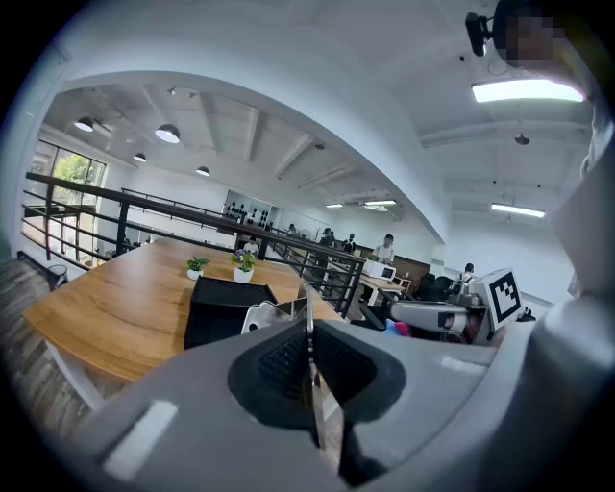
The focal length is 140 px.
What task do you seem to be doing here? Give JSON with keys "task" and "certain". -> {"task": "Possibly handling something at the tabletop with the black tray and small potted plants, but the exact task isn't clear from this view", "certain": false}
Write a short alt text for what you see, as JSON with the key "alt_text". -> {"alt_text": "Fisheye view past a grey gripper in a bright, white-walled room, with furniture nearby and people in the background."}
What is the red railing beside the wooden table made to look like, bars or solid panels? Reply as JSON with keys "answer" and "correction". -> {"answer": "bars", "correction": "The railing is black, not red."}
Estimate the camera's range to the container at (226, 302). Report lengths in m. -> 0.35
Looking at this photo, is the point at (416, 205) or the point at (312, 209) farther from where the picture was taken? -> point at (312, 209)
